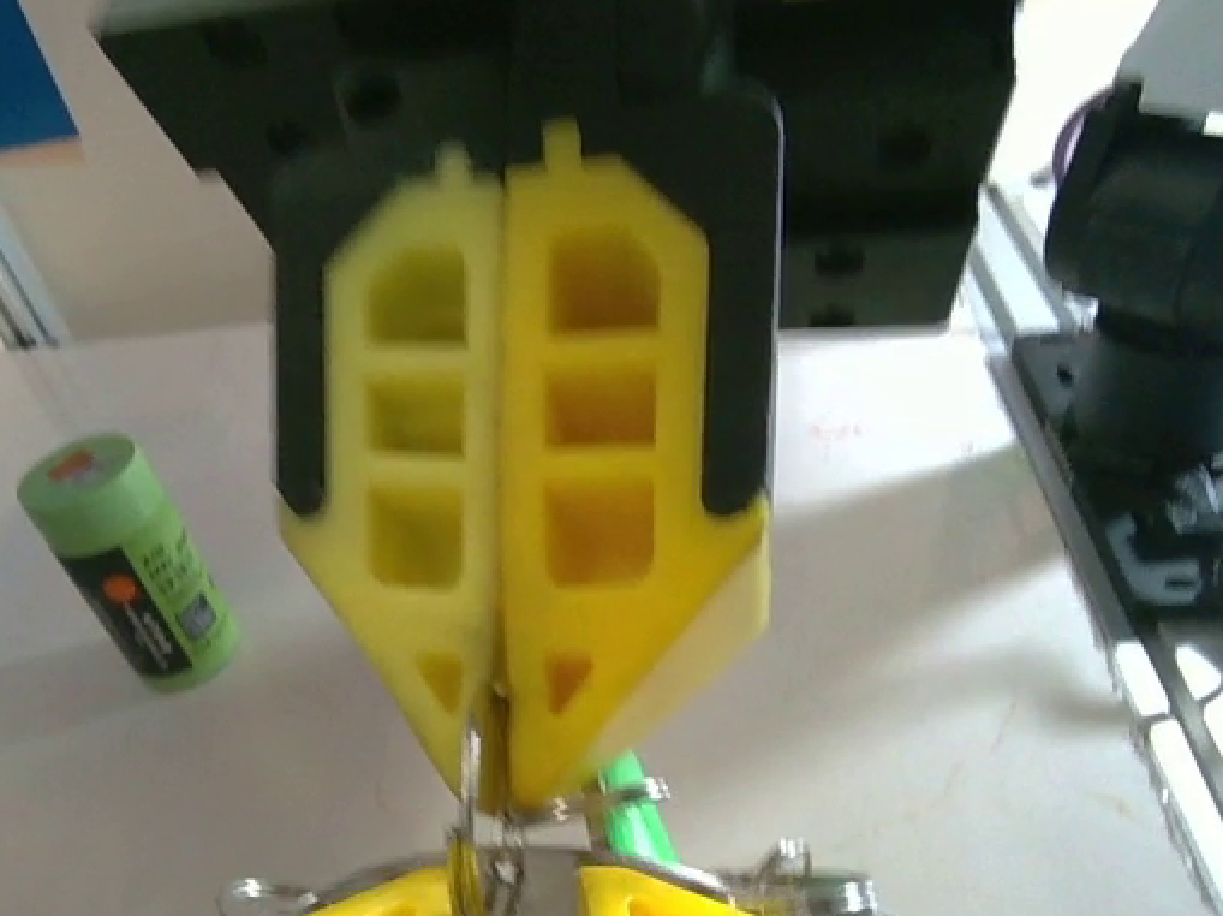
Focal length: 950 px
Suppose the green cylinder at [97, 501] gets bumped rightward in the photo. Does that move it toward the centre?
yes

Scanning the photo from its left edge to its right, does the centre come before or after the green cylinder at [97, 501]?
after

